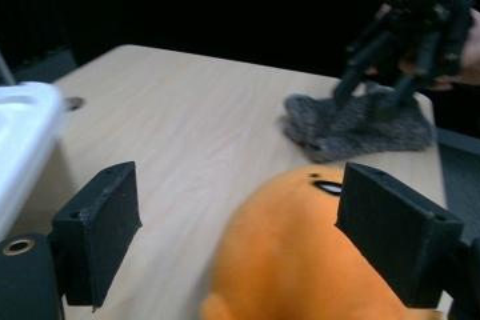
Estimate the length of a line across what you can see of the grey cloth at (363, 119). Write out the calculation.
Physical size ≈ 16.4 cm
Endpoints: (284, 129), (420, 112)
Size in pixels = √((420 - 284)² + (129 - 112)²) = 137 px
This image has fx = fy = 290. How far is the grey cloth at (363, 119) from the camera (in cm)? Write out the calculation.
Depth = focal length × physical size / size in pixels = 290 × 16.4 / 137 = 34.7 cm
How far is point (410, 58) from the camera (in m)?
0.30
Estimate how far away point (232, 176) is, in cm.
33.1
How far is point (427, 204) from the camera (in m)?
0.07
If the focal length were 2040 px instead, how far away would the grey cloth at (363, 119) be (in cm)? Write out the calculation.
Depth = focal length × physical size / size in pixels = 2040 × 16.4 / 137 = 244.2 cm
